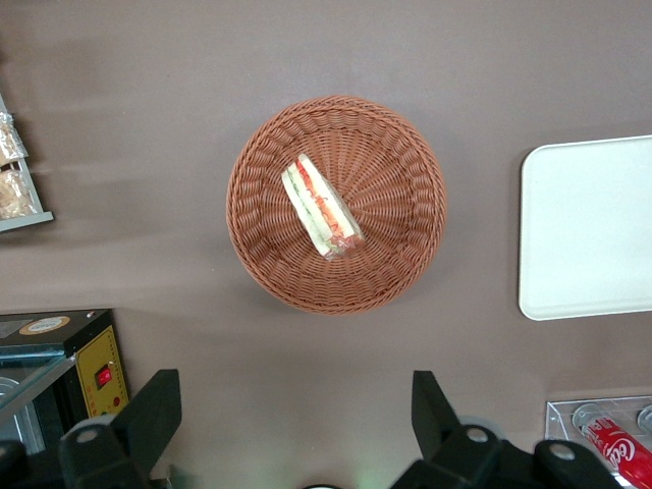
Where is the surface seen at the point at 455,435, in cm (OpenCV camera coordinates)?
(3.4, 4.9, 10.5)

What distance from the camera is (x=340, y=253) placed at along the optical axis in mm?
466

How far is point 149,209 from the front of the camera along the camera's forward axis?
1.923 feet

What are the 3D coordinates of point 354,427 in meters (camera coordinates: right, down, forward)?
(0.043, 0.304, 0.674)

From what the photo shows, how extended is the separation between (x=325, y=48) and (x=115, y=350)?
21.75 inches

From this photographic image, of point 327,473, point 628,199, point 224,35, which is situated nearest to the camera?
point 224,35

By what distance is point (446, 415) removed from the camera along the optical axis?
11.5 cm

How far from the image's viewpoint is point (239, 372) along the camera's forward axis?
65.1 centimetres

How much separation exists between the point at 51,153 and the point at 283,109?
35.4 centimetres

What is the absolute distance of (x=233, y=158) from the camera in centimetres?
56.7

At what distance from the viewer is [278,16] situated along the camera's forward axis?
522mm

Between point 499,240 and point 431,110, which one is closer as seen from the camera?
point 431,110

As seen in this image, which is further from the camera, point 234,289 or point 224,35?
point 234,289

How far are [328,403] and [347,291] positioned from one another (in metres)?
0.215

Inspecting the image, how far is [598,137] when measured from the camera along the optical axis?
554 mm

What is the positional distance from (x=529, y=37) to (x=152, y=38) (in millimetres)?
506

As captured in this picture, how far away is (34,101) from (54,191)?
12.5cm

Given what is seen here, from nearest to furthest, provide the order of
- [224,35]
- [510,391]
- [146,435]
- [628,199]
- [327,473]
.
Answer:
1. [146,435]
2. [224,35]
3. [628,199]
4. [510,391]
5. [327,473]

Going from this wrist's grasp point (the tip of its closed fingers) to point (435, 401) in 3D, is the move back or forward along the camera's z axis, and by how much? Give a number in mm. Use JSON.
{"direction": "back", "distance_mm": 42}

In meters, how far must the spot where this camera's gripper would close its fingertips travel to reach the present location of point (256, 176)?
0.419

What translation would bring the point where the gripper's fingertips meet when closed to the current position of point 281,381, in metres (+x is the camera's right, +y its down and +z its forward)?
(-0.066, 0.166, 0.490)

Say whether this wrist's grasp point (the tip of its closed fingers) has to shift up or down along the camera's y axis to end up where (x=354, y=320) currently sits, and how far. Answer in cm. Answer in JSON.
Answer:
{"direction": "down", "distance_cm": 5.9}

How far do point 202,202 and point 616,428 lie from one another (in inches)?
28.39

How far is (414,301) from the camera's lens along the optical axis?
2.024ft

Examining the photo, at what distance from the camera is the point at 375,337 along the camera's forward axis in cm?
63.3

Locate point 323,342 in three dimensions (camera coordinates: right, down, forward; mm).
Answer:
(-9, 149, 636)

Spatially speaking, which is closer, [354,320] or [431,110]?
[431,110]
